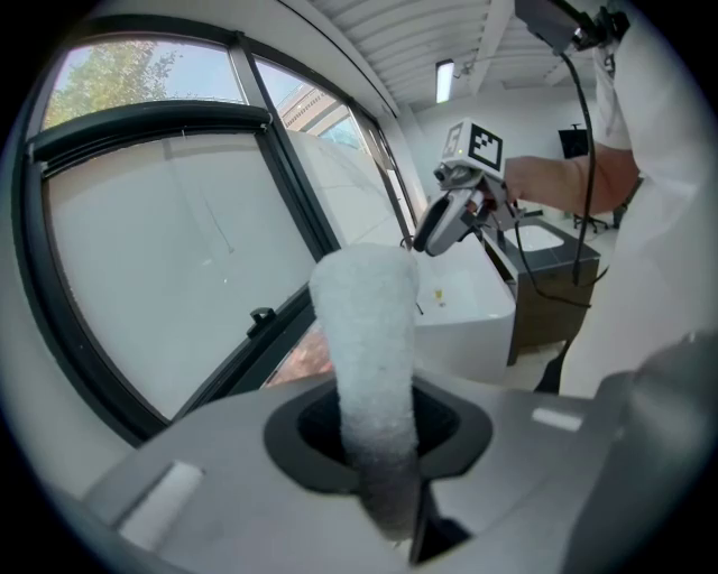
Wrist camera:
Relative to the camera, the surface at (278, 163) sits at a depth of 0.559 m.
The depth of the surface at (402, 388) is 0.076 m.
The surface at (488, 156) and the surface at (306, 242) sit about 0.676 m from each other.
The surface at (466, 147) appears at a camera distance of 0.165 m.
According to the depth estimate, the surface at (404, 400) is 0.075 m from the camera.
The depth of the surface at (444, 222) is 0.202 m.
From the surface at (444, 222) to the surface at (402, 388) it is 0.203 m.
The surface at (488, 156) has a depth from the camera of 0.163 m.
